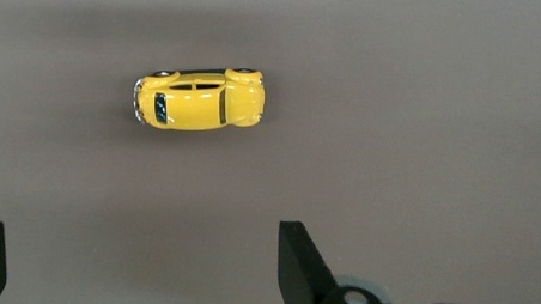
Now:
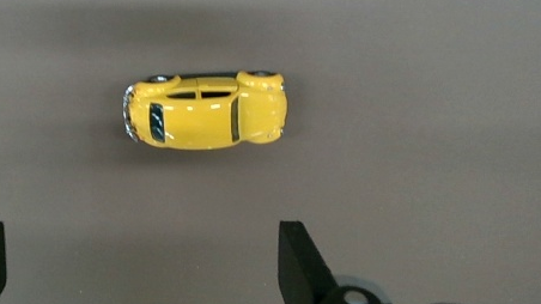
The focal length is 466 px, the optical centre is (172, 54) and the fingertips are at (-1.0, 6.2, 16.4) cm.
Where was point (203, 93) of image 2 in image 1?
[198, 85]
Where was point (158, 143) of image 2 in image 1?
[161, 125]
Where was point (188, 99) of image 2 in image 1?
[186, 90]
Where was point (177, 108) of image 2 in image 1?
[177, 97]
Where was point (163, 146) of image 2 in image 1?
[165, 127]
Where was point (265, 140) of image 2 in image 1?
[247, 124]
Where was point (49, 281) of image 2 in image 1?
[64, 244]
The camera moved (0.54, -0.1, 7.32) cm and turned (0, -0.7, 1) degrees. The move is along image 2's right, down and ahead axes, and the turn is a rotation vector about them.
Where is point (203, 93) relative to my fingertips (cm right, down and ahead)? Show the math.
In image 1: (198, 85)
Lens distortion: small
With the camera's turn undone = (198, 85) rotated by (0, 0.7, -1) degrees = (204, 85)
Shift in y = 85 - 93 = -8 px, too small to triangulate
Depth ≈ 30.2 cm
Right of the camera = (x - centre x) · depth / focal length = (203 - 172) · 30.2 / 466 = 2.0 cm
Down from the camera = (y - centre y) · depth / focal length = (93 - 54) · 30.2 / 466 = 2.5 cm
From the fingertips = (right, down, depth) - fingertips = (2.0, 2.5, 30.2) - (-1.0, 6.2, 16.4) = (3.0, -3.7, 13.8) cm
Between the fingers? no
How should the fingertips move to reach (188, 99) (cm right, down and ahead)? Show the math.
In image 1: (186, 90)
Lens distortion: small
With the camera's turn undone = (186, 90) rotated by (0, 0.7, -1) degrees = (192, 90)
Shift in y = 90 - 99 = -9 px, too small to triangulate
Depth ≈ 29.3 cm
Right of the camera = (x - centre x) · depth / focal length = (188 - 172) · 29.3 / 466 = 1.0 cm
Down from the camera = (y - centre y) · depth / focal length = (99 - 54) · 29.3 / 466 = 2.8 cm
From the fingertips = (right, down, depth) - fingertips = (1.0, 2.8, 29.3) - (-1.0, 6.2, 16.4) = (2.0, -3.4, 12.9) cm
Between the fingers? no
